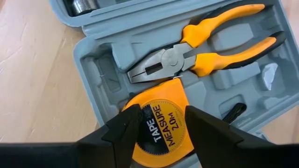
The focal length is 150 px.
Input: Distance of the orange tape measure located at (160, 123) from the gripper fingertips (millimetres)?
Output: 12 millimetres in a straight line.
